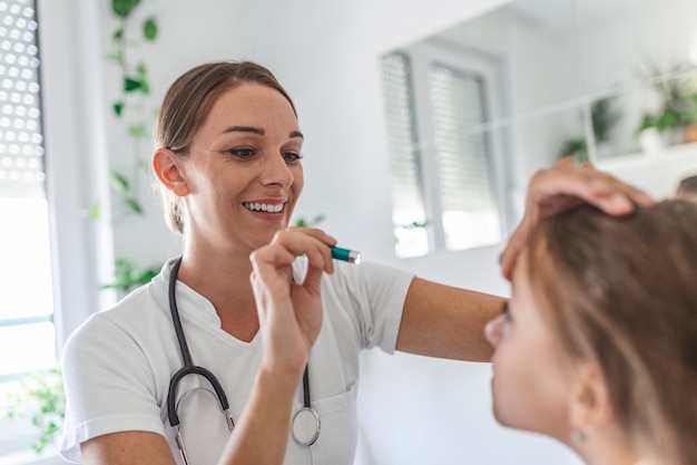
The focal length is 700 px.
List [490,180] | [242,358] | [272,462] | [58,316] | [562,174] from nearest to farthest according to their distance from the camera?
[562,174] < [272,462] < [242,358] < [490,180] < [58,316]

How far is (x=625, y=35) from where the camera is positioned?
1592mm

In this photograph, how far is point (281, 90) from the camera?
1.37m

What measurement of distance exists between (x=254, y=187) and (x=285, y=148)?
0.10 m

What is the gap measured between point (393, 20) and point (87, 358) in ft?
4.69

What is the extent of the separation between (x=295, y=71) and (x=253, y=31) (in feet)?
1.05

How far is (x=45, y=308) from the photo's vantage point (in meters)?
2.26

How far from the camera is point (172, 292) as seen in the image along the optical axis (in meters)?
1.28

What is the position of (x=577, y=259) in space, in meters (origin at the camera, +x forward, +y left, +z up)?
(0.70, -0.23, -0.03)

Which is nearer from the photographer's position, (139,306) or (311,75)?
(139,306)

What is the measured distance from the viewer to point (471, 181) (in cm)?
189

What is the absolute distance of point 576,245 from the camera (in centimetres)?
71

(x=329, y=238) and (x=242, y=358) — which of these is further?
(x=242, y=358)

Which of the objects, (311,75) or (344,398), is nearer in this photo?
(344,398)

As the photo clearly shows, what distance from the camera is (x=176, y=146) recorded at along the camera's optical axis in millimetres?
1313

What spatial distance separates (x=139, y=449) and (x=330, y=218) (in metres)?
1.43

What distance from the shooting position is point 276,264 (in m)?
0.97

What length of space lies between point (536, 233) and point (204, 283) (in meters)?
0.73

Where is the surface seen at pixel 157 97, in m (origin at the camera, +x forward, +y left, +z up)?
(2.45, 0.67, 0.47)

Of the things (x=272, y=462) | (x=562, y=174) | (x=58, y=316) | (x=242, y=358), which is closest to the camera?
(x=562, y=174)

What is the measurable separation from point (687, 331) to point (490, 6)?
138 cm

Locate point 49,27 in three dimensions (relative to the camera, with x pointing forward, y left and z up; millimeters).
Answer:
(2307, 989, 678)

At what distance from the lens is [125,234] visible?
2.27 metres
